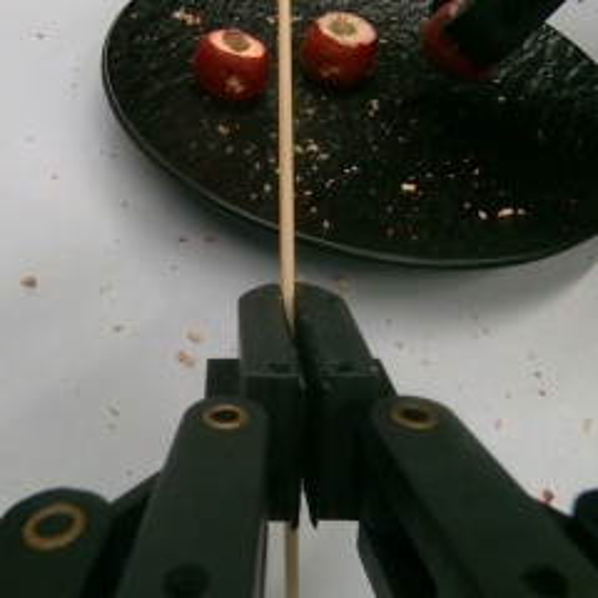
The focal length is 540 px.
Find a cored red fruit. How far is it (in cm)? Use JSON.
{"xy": [340, 43], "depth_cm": 21.4}
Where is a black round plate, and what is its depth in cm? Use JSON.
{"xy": [462, 175], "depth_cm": 19.9}
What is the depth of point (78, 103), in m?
0.22
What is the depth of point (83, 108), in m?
0.22
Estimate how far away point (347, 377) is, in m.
0.08
